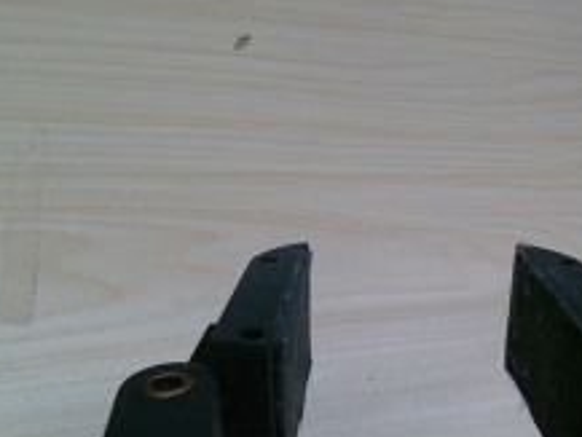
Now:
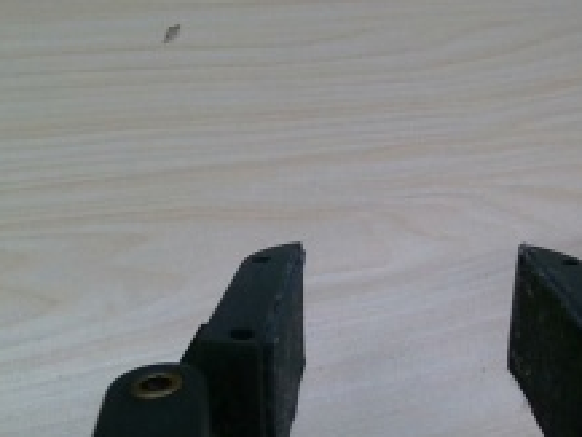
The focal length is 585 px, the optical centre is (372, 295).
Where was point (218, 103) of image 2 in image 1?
[291, 112]
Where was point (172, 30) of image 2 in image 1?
[244, 40]
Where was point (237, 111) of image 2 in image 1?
[310, 122]
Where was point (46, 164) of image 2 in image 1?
[114, 152]
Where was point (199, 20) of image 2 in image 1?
[271, 33]
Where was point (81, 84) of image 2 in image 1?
[152, 78]
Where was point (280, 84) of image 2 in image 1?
[352, 102]
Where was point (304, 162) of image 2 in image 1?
[378, 179]
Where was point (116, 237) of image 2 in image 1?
[186, 232]
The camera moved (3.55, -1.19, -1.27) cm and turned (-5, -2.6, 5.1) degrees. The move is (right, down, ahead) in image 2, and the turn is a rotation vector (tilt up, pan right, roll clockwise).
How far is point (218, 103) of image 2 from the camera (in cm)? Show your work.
Same point in image 1: (291, 112)
Lens distortion: small
Without the rotation = (291, 112) rotated by (5, 2.6, -5.1) degrees = (297, 63)
Shift in x = 297 − 218 = 79 px
Pixels from centre = 297 − 372 = -75 px
Depth = (focal length × move right − pixels from centre × move ahead) / shift = (585 × 3.55 − (-75) × (-1.27)) / 79 = (2076.75 − 95.25) / 79 = 1981.5 / 79 = 25.1 cm
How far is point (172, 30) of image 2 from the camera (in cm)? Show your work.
Same point in image 1: (244, 40)
Lens distortion: small
Without the rotation = (244, 40) rotated by (5, 2.6, -5.1) degrees = (242, -8)
Shift in x = 242 − 172 = 70 px
Pixels from centre = 242 − 372 = -130 px
Depth = (focal length × move right − pixels from centre × move ahead) / shift = (585 × 3.55 − (-130) × (-1.27)) / 70 = (2076.75 − 165.1) / 70 = 1911.65 / 70 = 27.3 cm
